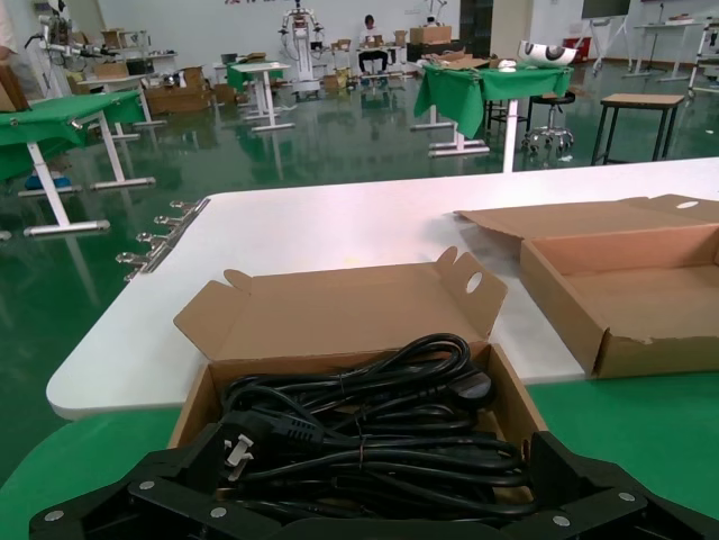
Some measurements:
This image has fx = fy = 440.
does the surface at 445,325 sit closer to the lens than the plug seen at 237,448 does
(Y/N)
N

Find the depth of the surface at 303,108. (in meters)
approximately 5.883 meters

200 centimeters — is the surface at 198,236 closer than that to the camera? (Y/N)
Y

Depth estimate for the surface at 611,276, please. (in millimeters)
approximately 499 millimeters

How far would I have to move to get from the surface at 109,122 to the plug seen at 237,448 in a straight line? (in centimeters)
approximately 363.2 centimeters

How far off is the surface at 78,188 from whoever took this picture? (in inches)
approximately 139.4 inches

